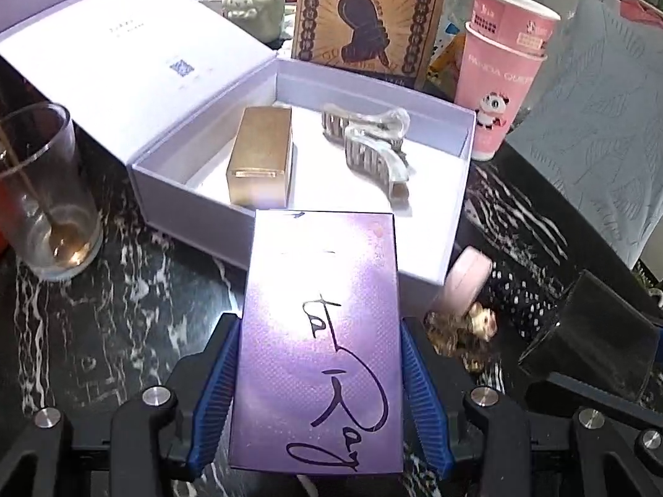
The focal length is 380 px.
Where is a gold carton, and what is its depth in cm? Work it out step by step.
Pixel: (260, 156)
Opposite edges: (230, 156), (292, 159)
Apparent size = √((292 − 230)² + (159 − 156)²) = 62 px
Real size ≈ 4.8 cm
Depth = focal length × real size / apparent size = 380 × 4.8 / 62 = 29.4 cm
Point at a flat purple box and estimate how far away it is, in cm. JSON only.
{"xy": [321, 338], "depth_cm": 10.9}
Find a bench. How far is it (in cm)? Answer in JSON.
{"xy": [133, 301], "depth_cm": 23.6}
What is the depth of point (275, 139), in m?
0.30
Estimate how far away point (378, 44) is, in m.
0.37
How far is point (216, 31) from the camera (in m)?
0.35
